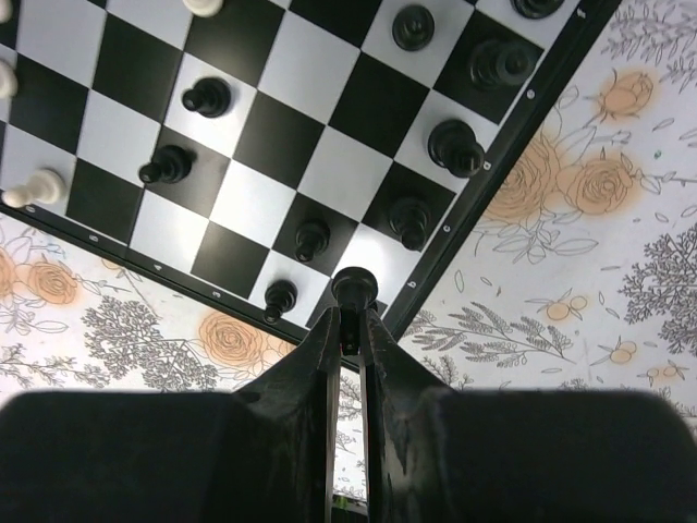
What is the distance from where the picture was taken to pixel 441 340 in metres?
0.238

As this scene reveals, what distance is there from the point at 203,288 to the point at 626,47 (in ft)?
0.717

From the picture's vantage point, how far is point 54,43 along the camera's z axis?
17.3 centimetres

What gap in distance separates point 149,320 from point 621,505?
0.257 metres

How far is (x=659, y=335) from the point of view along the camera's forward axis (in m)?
0.227

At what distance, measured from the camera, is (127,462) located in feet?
0.101

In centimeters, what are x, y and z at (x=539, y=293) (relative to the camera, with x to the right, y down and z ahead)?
(9.8, 1.4, 22.2)

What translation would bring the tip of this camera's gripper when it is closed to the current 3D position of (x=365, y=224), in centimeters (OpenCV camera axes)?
(0.7, -3.8, 4.6)

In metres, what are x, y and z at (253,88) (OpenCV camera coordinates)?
(-0.041, -0.073, 0.174)

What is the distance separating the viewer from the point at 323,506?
8.8 centimetres

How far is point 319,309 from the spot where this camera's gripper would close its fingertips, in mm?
69

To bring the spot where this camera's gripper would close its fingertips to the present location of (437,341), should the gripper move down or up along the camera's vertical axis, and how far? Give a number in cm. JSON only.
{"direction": "down", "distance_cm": 2.3}

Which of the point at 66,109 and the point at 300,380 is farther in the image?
the point at 66,109

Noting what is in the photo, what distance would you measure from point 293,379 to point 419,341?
0.535 ft

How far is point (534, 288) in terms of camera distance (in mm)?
221

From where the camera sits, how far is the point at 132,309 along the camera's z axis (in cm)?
24.3

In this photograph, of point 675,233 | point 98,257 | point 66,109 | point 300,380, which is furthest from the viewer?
point 98,257

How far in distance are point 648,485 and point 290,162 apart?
17.5 cm

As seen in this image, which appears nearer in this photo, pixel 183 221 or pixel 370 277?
pixel 370 277

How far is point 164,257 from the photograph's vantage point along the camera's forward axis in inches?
8.26

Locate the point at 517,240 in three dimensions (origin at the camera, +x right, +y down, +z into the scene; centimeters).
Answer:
(8.2, -1.3, 21.1)

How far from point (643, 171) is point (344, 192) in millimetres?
137

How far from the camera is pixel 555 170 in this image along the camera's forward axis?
0.196m

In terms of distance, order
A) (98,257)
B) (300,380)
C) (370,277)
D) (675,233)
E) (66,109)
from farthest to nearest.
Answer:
(98,257)
(675,233)
(66,109)
(370,277)
(300,380)

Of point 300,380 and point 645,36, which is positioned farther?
point 645,36

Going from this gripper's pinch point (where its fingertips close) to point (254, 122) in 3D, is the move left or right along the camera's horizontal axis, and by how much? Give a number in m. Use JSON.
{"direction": "left", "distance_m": 0.040}

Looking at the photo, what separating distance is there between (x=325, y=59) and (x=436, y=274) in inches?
4.15
